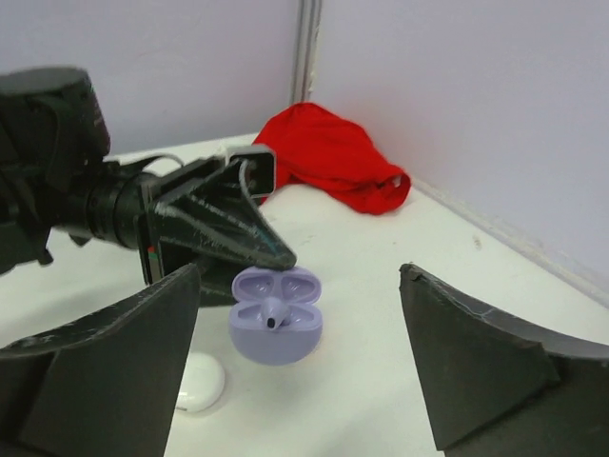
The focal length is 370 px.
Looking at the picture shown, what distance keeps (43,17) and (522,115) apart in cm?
64.7

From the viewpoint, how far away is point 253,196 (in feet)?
1.09

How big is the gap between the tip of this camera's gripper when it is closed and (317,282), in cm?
5.0

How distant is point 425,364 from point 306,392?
0.22 metres

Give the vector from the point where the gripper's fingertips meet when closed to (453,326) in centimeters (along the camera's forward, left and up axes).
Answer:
(-5.1, -4.1, -0.9)

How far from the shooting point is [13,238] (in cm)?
24.4

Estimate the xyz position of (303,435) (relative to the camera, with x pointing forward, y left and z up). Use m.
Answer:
(0.286, 0.001, -0.160)

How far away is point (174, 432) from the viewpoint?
0.28 metres

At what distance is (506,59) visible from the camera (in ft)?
1.48

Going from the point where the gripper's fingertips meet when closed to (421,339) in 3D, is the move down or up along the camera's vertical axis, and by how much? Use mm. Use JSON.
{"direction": "down", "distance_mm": 20}

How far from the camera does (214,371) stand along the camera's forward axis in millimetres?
305

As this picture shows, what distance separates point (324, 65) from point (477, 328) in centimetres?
73.7

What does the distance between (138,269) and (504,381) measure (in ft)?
1.32

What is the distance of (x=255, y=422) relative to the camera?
290mm

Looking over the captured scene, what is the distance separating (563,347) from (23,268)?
0.47 metres

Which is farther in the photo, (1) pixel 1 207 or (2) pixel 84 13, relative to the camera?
(2) pixel 84 13

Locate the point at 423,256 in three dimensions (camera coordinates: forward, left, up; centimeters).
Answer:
(48.4, -15.6, -3.5)

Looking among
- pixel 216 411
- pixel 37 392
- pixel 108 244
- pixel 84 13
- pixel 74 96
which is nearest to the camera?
pixel 37 392

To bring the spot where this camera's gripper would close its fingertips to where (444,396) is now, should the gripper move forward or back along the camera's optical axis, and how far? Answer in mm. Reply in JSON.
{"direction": "back", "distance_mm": 45}

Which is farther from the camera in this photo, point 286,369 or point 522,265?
point 522,265

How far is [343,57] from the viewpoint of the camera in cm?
68.3

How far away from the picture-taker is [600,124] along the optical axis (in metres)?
0.40

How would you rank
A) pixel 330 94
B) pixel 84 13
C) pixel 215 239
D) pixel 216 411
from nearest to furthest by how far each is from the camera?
pixel 215 239 < pixel 216 411 < pixel 84 13 < pixel 330 94

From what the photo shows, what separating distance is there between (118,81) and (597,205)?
69.3 centimetres

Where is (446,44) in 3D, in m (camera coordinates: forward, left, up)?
(0.511, -0.197, 0.257)

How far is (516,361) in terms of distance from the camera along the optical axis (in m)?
0.07
